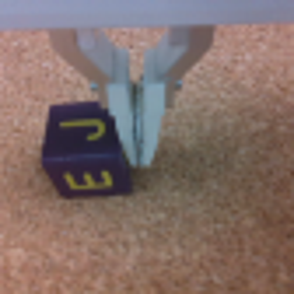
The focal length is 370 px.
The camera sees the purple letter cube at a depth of 24 cm.
